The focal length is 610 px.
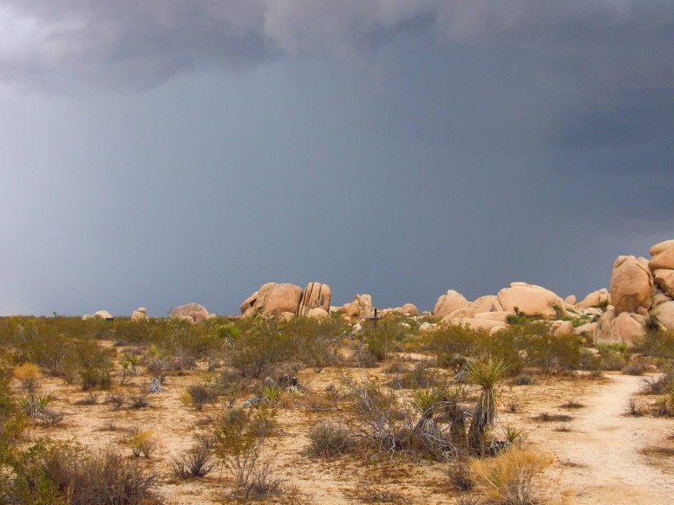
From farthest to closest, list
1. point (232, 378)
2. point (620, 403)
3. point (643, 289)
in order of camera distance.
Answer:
point (643, 289)
point (232, 378)
point (620, 403)

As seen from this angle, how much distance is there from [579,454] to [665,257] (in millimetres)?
26097

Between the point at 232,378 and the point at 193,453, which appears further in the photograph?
the point at 232,378

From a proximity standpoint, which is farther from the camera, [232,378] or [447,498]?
[232,378]

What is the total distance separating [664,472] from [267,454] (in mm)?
7086

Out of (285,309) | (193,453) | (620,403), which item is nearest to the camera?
(193,453)

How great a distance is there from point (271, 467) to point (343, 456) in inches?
55.9

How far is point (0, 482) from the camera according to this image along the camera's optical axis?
24.8 feet

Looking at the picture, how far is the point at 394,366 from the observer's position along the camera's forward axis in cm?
2085

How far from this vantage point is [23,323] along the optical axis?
3140 cm

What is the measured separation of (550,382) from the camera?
66.9 feet

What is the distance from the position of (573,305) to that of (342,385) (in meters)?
47.1

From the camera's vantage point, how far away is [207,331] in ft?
96.0

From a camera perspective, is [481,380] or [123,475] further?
[481,380]

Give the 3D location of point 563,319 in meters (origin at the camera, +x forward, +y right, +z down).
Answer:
(42.41, 16.18, 4.80)

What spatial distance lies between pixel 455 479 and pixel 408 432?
213 cm

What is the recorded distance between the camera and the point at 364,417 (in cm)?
1175

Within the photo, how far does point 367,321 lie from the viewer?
36489mm

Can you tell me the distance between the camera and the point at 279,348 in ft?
74.1

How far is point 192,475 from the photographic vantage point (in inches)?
391

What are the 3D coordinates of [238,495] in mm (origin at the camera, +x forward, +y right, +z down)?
(8951, -1451, 3611)

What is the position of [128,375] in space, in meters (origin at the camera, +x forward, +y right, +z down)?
(21.37, -7.25, 4.32)

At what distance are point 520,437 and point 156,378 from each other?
44.1 feet
